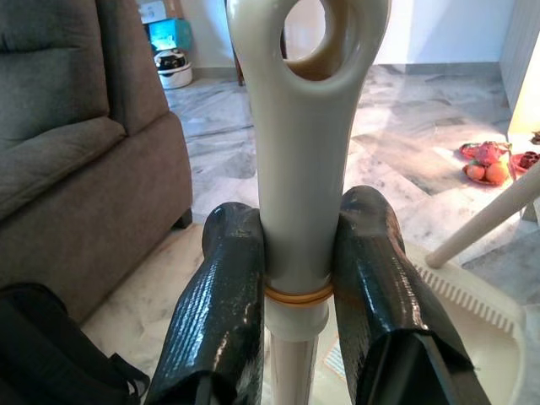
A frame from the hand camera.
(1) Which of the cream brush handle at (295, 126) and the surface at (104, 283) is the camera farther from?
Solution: It's the surface at (104, 283).
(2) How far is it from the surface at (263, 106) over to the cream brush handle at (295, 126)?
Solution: I get 0.3 inches.
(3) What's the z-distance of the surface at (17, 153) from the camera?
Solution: The surface at (17, 153) sits about 31.0 inches away.
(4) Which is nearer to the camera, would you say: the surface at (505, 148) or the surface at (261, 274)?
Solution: The surface at (261, 274) sits closer.
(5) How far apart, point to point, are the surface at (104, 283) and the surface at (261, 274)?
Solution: Around 39.9 inches, point to point.
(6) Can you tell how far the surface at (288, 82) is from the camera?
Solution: 2.5 inches, roughly.
